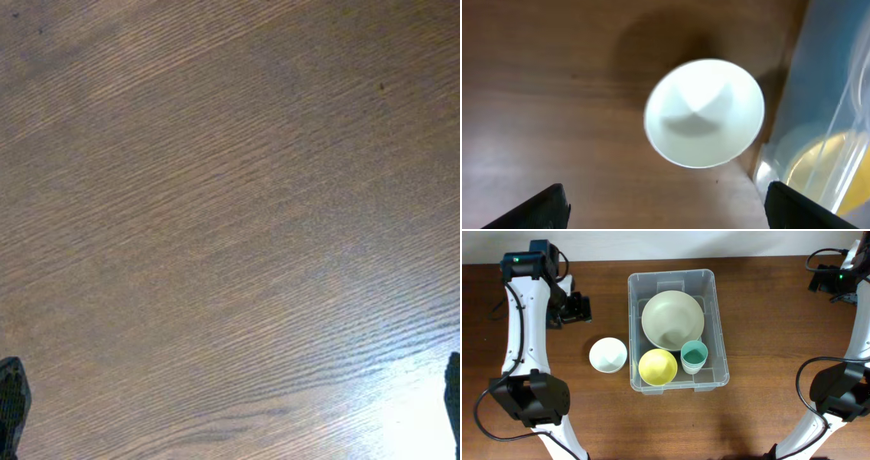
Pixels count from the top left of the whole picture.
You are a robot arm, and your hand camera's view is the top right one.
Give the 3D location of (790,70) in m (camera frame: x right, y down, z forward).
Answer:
(0.145, -0.051, 0.285)

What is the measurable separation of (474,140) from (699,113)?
26.6 cm

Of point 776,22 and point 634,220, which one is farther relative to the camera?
point 634,220

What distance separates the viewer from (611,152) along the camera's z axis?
313mm

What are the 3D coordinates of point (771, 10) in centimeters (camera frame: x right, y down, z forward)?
(11.1, -11.0, 25.5)

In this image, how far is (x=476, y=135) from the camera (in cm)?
29.0

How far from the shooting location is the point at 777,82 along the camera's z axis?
290 millimetres

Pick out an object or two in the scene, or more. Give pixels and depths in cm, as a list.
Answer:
- brown wooden table (516,85): 26.9 cm

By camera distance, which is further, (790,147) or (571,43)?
(790,147)

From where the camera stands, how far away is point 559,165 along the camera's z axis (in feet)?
1.035

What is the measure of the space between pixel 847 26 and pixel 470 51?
400 millimetres

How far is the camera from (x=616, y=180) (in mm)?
331

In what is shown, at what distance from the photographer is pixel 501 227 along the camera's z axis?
63mm

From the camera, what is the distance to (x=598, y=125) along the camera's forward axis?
296mm

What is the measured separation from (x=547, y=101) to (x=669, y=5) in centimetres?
16.9

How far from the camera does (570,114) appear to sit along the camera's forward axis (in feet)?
0.944

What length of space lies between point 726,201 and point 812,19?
10.24 inches

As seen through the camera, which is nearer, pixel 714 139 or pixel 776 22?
pixel 776 22
